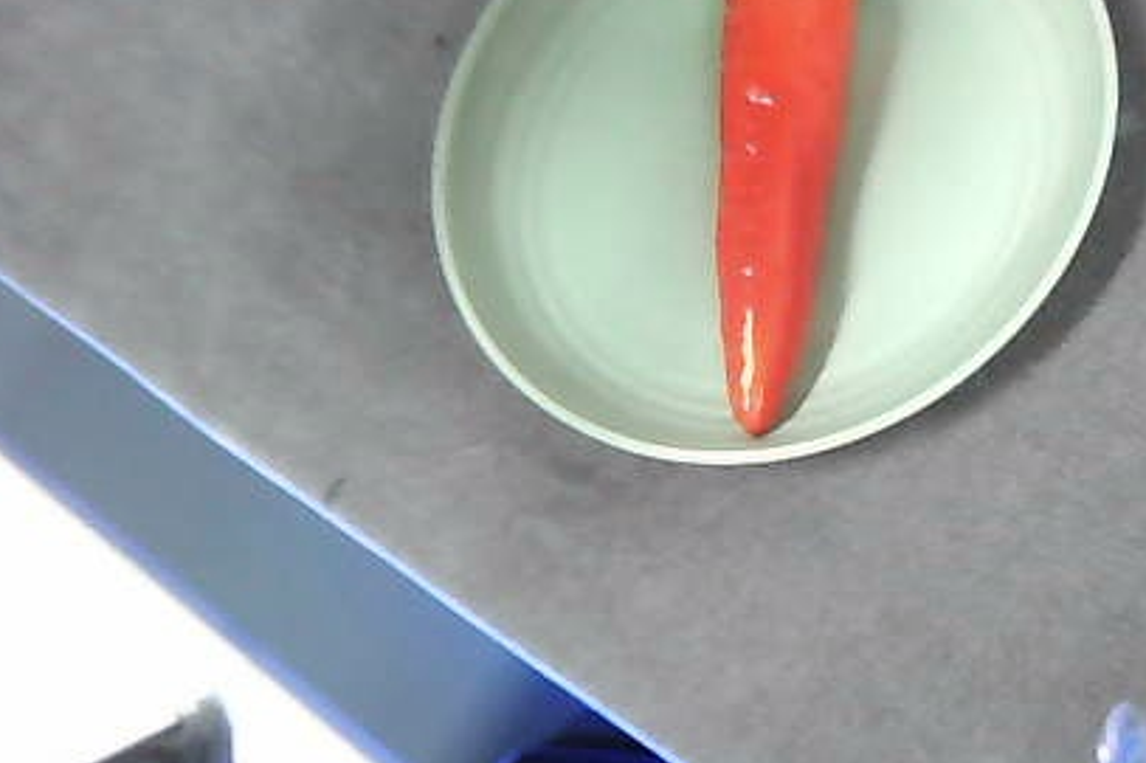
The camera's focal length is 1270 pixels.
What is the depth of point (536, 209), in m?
0.407
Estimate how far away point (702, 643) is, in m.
0.357
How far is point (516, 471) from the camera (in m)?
0.387
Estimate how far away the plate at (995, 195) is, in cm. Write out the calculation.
Actual size: about 19.8 cm
Edge pixels: (434, 164), (1112, 131)
Apparent size = sqrt((1112 - 434)^2 + (164 - 131)^2) = 679 px
Depth = focal length * actual size / apparent size = 1270 * 19.8 / 679 = 37.0 cm
